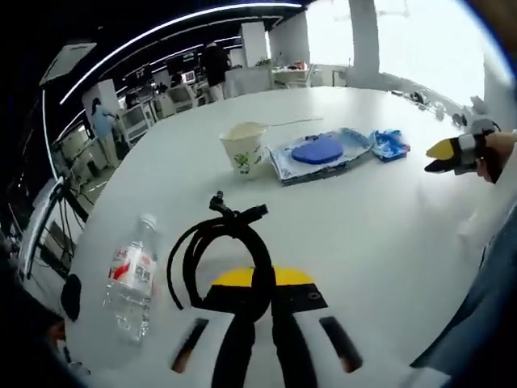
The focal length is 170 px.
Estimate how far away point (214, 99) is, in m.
2.337
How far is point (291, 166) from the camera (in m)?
0.295
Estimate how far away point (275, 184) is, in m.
0.276
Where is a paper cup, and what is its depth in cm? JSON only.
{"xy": [243, 141], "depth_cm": 23.8}
